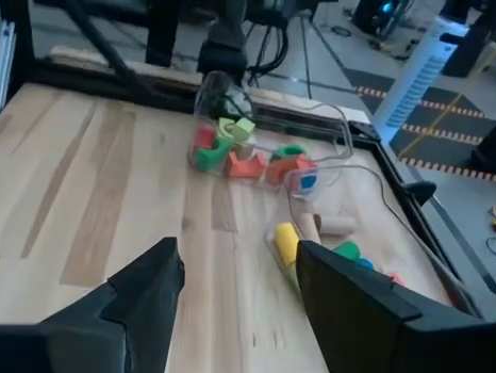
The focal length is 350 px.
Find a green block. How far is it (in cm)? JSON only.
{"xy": [210, 158], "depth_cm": 58.1}
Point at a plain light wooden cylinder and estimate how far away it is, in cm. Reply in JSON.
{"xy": [335, 225], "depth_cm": 52.6}
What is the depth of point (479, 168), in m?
2.73
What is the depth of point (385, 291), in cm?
7.1
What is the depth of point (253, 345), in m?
0.39
